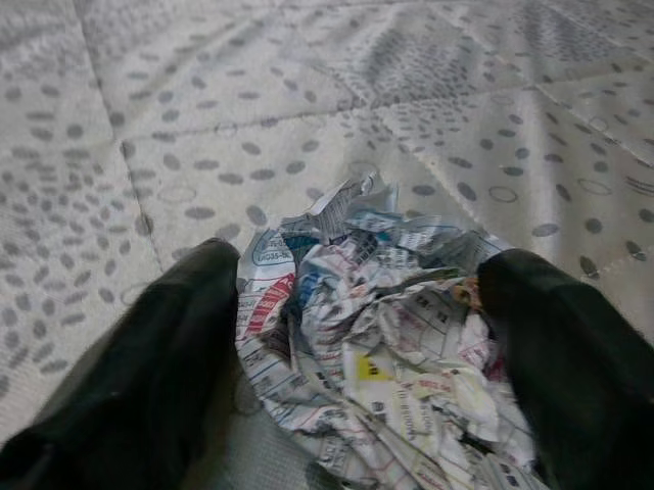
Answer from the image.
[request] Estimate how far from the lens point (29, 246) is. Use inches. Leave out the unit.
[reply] 4.2
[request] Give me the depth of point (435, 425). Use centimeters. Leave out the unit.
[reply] 7.5
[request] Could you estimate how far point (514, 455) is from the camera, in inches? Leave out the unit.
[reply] 2.9
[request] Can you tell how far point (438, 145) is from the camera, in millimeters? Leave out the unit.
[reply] 158
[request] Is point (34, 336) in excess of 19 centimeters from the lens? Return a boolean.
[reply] false
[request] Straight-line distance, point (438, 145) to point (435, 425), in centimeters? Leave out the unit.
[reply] 11.1
